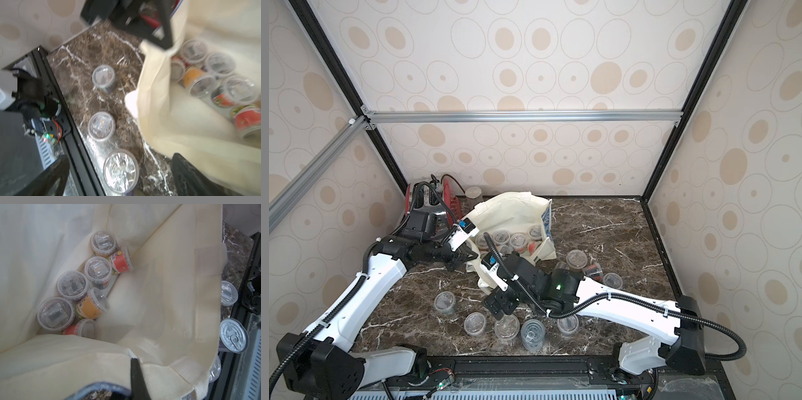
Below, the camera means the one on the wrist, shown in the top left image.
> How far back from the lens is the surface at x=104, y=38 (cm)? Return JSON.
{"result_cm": 45.2}
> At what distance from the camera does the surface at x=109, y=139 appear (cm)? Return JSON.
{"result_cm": 31.8}
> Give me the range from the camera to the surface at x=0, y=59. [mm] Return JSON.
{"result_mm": 404}
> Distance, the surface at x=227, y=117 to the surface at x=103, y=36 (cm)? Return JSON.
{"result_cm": 48.8}
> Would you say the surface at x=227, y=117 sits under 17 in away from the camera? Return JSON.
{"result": true}
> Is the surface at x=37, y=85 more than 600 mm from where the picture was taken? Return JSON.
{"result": false}
